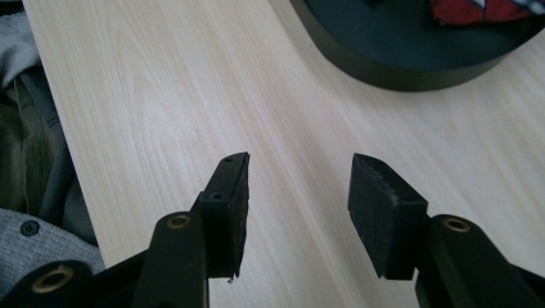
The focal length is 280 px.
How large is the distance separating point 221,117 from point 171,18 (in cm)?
9.4

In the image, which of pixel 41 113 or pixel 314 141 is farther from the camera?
pixel 41 113

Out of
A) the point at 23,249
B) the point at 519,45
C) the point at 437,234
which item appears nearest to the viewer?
the point at 437,234

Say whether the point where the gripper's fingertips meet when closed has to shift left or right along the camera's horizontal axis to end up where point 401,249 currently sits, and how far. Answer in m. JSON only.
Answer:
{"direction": "right", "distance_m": 0.024}

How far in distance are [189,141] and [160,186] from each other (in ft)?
0.121

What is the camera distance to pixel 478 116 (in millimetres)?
172

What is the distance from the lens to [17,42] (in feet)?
1.041

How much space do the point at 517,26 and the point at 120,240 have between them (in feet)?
0.957

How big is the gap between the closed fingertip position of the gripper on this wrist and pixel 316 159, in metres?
0.072

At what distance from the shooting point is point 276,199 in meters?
0.180

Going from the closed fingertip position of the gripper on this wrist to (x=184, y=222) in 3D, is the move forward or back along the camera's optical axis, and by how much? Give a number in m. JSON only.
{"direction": "back", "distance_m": 0.044}

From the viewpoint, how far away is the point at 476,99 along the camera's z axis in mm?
174

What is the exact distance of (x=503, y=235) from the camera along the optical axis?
6.24 inches

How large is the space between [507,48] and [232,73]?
17.8 centimetres

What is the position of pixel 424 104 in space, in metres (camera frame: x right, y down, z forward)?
(0.098, -0.032, 0.178)

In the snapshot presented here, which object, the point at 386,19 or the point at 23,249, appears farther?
the point at 23,249

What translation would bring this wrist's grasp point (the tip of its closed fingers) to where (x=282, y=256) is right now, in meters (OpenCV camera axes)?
(-0.003, 0.057, 0.061)

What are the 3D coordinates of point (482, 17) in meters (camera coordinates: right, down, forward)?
(0.131, -0.085, 0.172)

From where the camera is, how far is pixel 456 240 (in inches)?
2.36

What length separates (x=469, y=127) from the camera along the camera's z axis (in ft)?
0.563

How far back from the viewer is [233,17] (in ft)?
0.688

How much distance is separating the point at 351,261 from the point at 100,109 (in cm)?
20.7

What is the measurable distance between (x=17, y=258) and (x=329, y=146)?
297mm

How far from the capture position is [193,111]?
199mm

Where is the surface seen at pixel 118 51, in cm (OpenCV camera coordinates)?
(-12.0, -8.0, 21.8)

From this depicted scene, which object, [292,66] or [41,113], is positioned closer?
[292,66]

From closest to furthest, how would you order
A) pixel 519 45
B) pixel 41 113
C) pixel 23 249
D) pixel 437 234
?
pixel 437 234 < pixel 519 45 < pixel 23 249 < pixel 41 113
